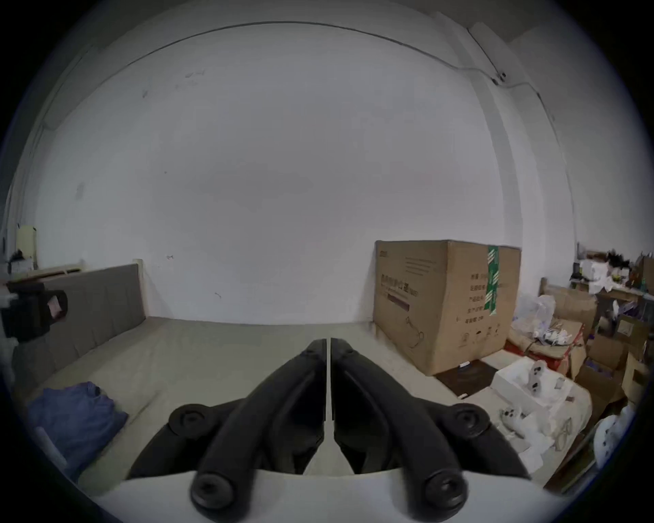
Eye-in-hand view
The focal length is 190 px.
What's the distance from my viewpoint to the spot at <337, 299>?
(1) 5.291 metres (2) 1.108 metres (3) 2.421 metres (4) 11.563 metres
2
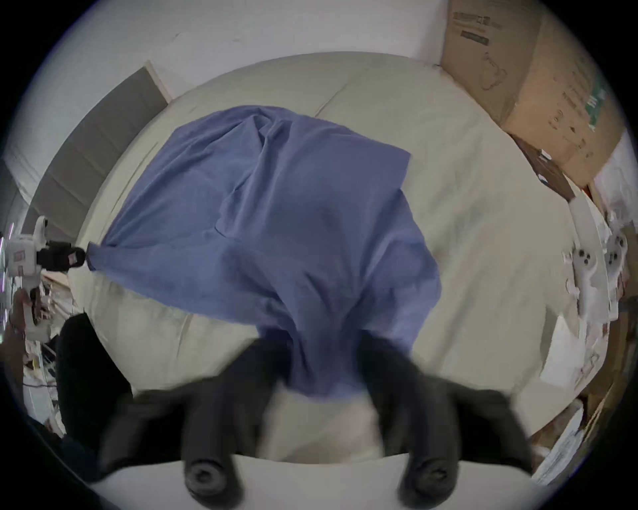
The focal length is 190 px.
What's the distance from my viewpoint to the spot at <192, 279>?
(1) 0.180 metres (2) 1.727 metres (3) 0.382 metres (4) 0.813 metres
1
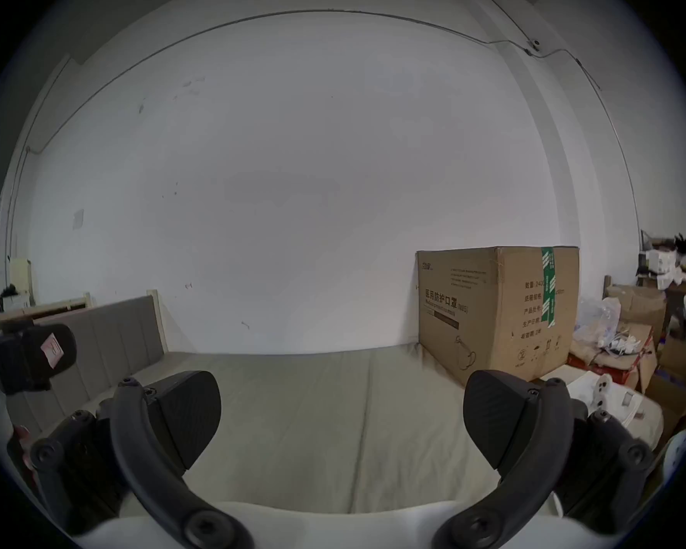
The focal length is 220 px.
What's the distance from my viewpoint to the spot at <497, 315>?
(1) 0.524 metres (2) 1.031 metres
1
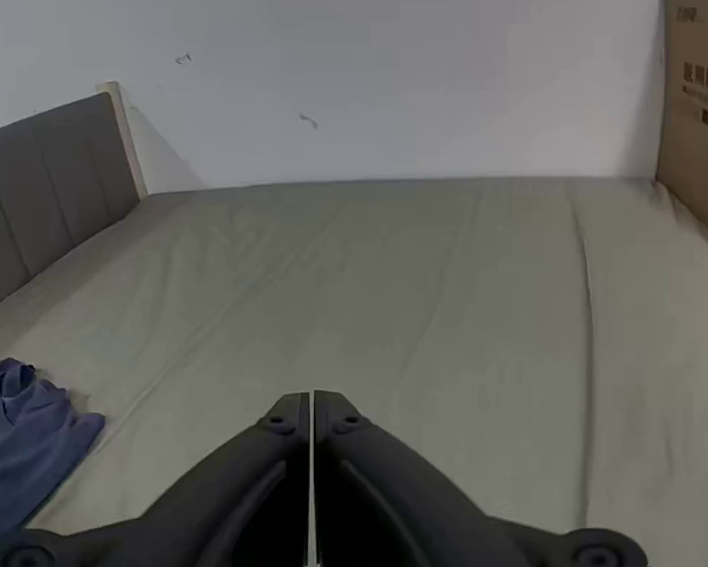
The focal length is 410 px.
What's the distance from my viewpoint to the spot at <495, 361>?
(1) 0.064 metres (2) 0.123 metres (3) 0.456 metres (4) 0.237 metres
3
